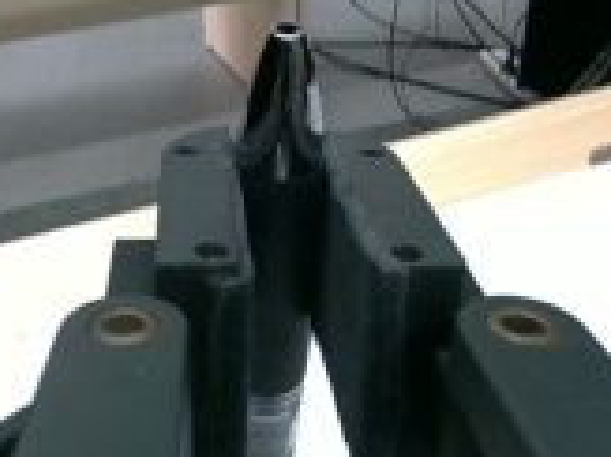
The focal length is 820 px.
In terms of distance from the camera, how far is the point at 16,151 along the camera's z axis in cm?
183.4

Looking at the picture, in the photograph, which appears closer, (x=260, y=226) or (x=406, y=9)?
(x=260, y=226)

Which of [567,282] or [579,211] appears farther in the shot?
[579,211]

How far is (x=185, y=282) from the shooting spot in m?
0.080

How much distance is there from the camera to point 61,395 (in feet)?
0.204

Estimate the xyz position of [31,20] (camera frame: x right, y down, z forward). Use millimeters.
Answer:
(-530, -401, 1494)

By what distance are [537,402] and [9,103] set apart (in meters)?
2.148

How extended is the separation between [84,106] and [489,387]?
6.703ft

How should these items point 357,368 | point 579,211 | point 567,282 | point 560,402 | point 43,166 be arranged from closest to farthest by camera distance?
point 560,402 < point 357,368 < point 567,282 < point 579,211 < point 43,166

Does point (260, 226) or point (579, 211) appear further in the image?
point (579, 211)

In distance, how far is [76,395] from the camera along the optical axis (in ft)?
0.205

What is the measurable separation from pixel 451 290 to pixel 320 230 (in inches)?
1.08

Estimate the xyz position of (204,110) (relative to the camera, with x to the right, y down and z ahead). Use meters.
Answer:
(-0.253, -0.292, 1.980)

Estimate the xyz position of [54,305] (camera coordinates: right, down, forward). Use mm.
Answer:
(-121, 37, 386)

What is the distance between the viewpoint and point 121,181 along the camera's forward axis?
172.3 cm

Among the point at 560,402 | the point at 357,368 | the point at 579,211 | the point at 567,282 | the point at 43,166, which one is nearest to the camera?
the point at 560,402

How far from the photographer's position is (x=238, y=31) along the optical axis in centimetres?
197.4

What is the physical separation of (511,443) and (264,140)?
5.3 cm

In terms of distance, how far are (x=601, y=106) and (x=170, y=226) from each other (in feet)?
1.673

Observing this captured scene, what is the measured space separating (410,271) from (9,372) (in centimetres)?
28.3

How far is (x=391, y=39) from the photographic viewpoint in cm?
196.3

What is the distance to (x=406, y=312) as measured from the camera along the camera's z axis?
0.081m

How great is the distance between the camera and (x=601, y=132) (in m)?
0.516
